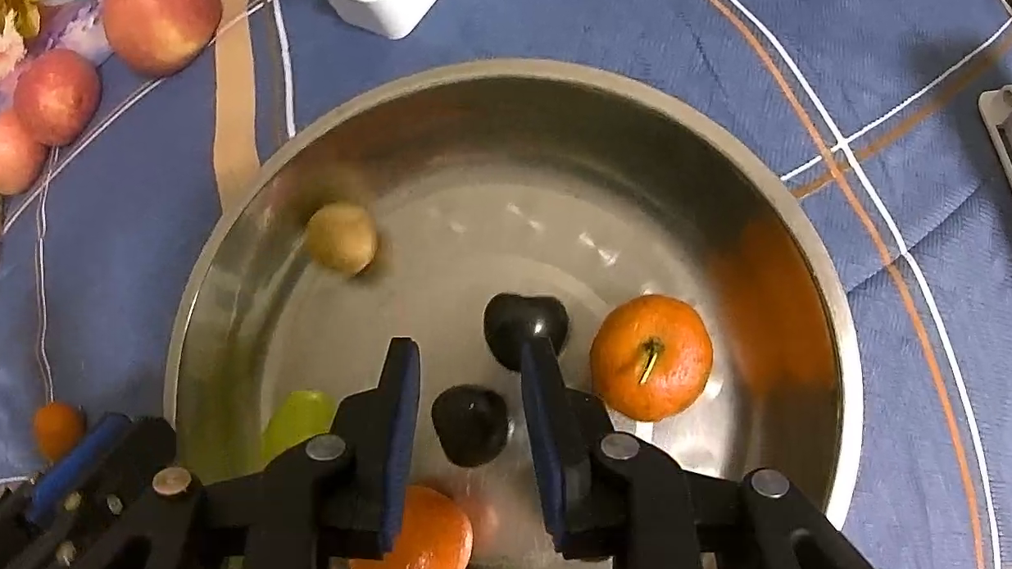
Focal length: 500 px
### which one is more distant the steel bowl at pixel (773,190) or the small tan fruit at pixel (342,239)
The small tan fruit

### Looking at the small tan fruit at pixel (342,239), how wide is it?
1.2 in

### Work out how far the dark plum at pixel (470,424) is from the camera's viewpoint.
5.5 in

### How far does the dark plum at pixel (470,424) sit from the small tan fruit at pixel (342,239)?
3.1 in

